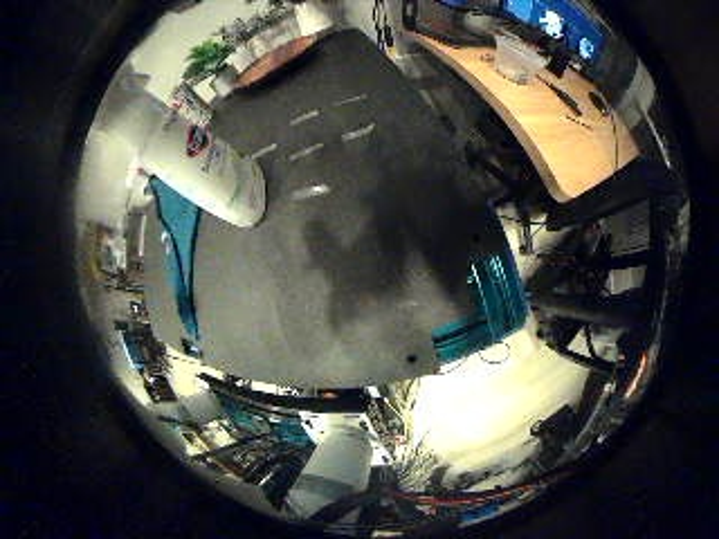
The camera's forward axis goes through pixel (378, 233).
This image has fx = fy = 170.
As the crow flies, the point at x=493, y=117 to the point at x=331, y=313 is 84 cm.
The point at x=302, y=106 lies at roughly 22 cm from the camera.
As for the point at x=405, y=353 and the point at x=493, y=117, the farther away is the point at x=493, y=117.
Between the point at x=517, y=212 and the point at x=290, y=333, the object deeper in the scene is the point at x=517, y=212.
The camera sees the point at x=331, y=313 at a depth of 15 cm.
